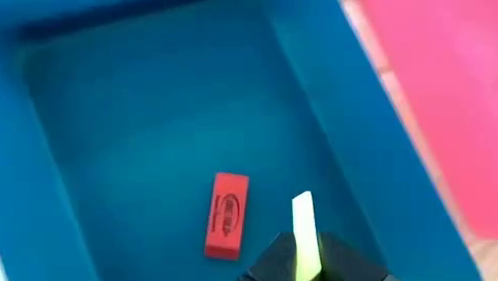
Judging from the image, the red eraser seen at (x=226, y=216) is about 5.1 cm long.
The red eraser seen at (x=226, y=216) is approximately 2.0 cm in width.
